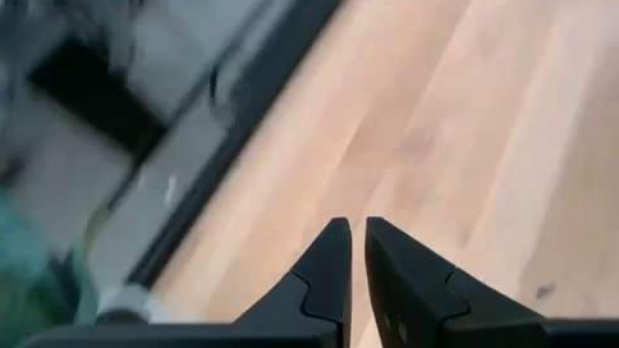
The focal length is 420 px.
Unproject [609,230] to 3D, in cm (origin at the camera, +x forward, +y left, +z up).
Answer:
(30.8, -22.6, -4.3)

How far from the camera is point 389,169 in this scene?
39.4cm

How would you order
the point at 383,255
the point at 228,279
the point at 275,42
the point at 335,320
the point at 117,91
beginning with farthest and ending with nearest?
1. the point at 117,91
2. the point at 275,42
3. the point at 228,279
4. the point at 383,255
5. the point at 335,320

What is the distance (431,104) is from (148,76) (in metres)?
1.850

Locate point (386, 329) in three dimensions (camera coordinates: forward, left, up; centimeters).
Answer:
(8.7, -1.6, -3.2)

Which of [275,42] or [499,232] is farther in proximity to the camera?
[275,42]

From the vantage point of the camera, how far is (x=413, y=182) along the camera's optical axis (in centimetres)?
37.8

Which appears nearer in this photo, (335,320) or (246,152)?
(335,320)

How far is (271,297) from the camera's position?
0.066 metres

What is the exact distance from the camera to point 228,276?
38.9cm

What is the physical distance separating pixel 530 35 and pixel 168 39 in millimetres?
1997

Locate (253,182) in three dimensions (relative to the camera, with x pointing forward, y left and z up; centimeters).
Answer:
(43.5, 5.8, -0.8)

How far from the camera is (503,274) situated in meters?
0.317

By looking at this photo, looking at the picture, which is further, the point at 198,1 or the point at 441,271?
the point at 198,1

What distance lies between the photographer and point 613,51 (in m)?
0.380

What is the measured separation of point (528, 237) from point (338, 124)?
20.9 centimetres

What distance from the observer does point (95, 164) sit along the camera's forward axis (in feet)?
6.644

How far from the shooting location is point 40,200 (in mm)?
2021

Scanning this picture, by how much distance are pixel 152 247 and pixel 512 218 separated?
1.081 feet

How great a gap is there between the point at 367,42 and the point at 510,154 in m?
0.216

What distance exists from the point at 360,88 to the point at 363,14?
0.402 feet

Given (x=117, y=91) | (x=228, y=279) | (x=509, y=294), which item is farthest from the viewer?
(x=117, y=91)

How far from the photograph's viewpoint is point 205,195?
434mm
